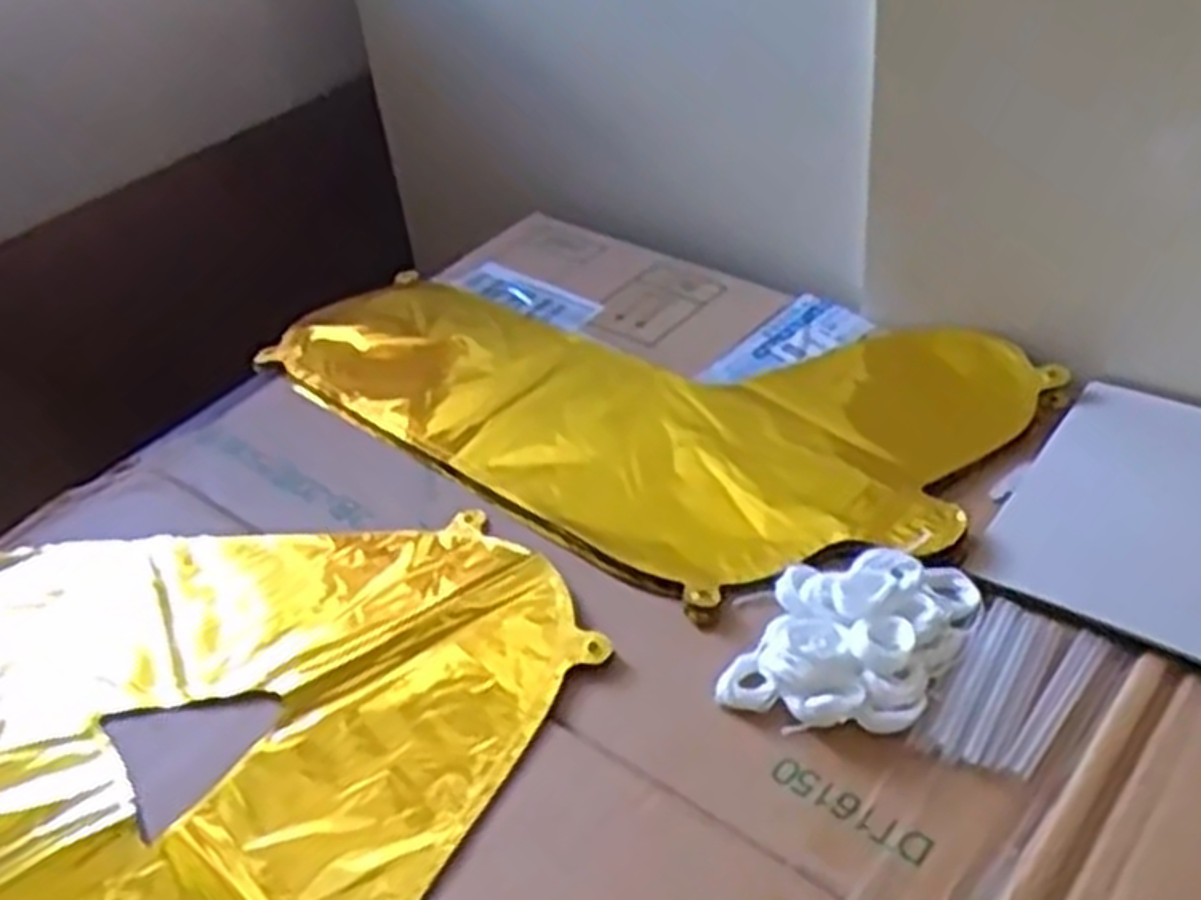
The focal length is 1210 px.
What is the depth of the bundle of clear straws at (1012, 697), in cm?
47.4
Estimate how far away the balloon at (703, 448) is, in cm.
66.0
